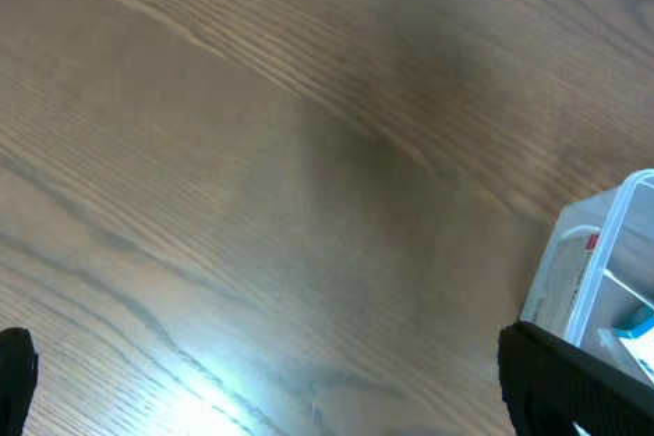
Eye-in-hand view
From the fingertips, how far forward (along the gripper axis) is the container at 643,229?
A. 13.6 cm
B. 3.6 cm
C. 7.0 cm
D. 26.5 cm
D. 26.5 cm
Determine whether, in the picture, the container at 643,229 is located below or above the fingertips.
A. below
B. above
B. above
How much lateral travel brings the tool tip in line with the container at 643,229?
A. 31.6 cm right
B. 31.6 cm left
A. 31.6 cm right
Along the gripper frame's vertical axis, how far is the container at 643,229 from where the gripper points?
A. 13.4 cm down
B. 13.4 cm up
A. 13.4 cm down
